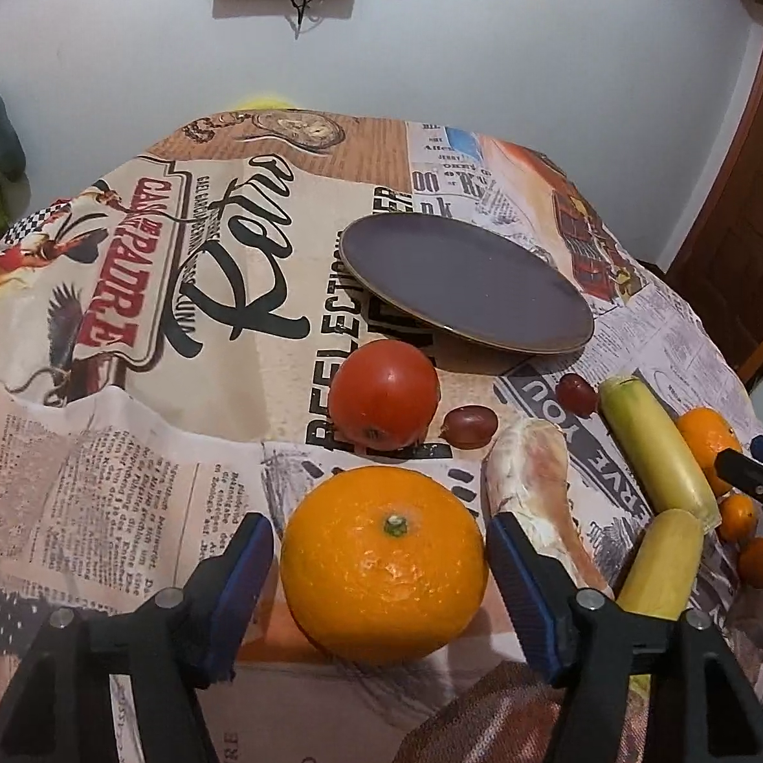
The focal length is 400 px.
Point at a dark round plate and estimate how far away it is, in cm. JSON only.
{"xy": [468, 281], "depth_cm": 28.5}
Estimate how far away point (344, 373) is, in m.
0.169
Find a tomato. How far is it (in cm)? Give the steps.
Location: (386, 393)
Edge pixels: (367, 446), (402, 341)
Span in pixels = sqrt((402 - 367)^2 + (446 - 341)^2) = 111 px
True span: about 4.8 cm
Depth = focal length * true span / span in pixels = 400 * 4.8 / 111 = 17.3 cm
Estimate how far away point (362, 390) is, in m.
0.162
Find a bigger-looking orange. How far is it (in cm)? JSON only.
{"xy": [382, 556], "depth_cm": 10.1}
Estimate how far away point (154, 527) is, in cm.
13.0
